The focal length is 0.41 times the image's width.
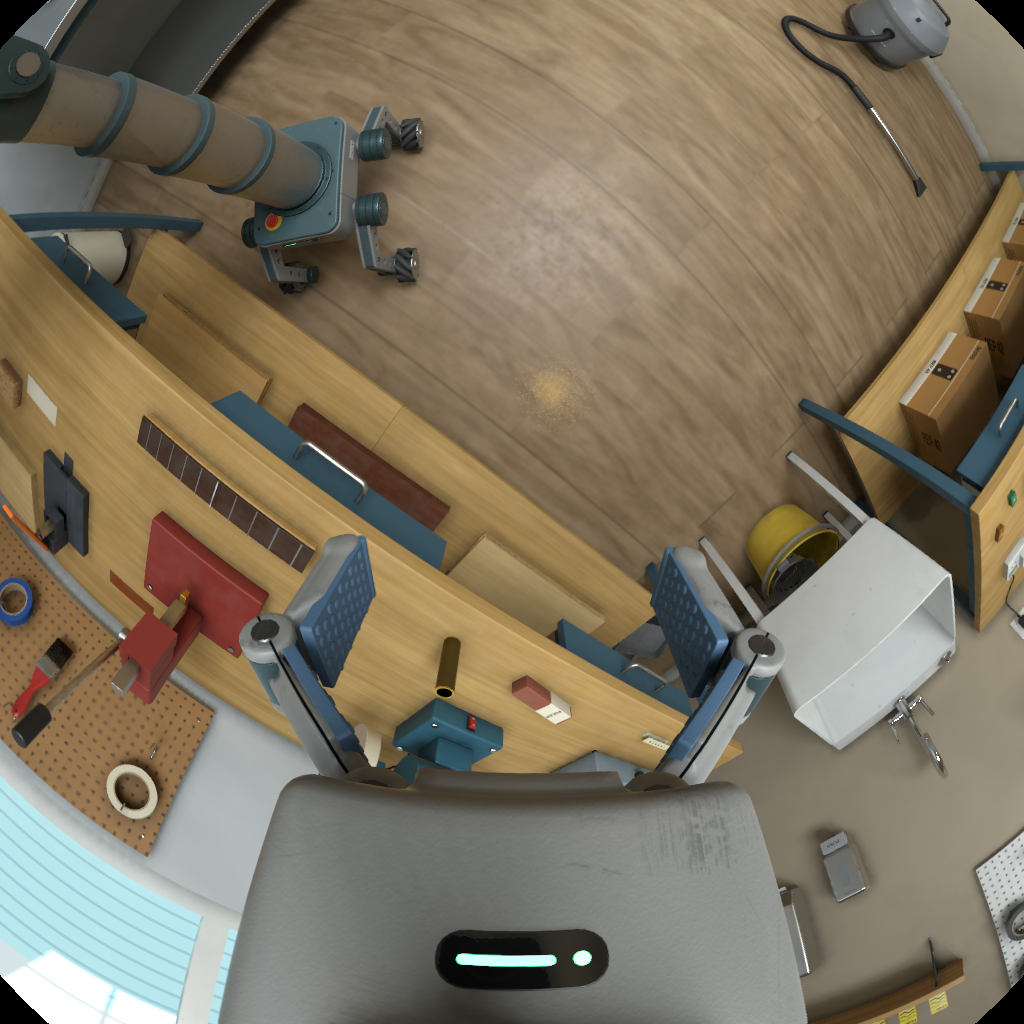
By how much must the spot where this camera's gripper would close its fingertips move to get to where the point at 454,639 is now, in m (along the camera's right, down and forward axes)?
(-0.089, 0.175, 0.478)

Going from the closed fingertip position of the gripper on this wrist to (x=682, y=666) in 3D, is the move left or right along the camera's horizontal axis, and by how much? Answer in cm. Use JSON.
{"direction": "right", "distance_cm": 4.9}

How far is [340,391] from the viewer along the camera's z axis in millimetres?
1081

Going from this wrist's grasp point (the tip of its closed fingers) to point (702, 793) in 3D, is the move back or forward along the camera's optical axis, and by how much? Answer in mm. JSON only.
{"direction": "back", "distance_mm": 89}

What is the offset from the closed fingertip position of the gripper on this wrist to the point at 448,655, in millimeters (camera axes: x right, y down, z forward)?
(-94, 191, 447)

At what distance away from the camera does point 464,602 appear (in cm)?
58.6

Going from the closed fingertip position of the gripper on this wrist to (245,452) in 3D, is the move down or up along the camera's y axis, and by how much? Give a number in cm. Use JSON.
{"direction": "up", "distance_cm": 9.9}

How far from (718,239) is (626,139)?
17.22 inches

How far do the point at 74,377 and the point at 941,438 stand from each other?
229.3 cm

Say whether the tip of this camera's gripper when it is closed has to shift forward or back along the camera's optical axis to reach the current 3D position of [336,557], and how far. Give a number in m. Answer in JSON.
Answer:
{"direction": "back", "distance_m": 0.020}

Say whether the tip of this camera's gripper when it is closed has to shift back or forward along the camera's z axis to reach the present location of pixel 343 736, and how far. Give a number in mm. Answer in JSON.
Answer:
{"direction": "back", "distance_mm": 69}

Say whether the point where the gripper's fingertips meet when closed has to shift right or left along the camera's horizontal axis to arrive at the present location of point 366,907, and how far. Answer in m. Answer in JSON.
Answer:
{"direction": "left", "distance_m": 0.018}

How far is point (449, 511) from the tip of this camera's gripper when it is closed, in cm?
114.4

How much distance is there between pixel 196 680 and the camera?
0.740 m

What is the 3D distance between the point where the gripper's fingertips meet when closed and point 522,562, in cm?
120.3

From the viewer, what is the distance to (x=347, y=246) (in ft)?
3.486

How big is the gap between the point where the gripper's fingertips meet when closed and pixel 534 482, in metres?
1.329

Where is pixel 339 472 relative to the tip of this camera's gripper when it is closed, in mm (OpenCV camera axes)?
(-279, -83, 495)

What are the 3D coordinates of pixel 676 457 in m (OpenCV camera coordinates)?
(0.588, -0.195, 1.401)

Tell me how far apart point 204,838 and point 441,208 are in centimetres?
173.1
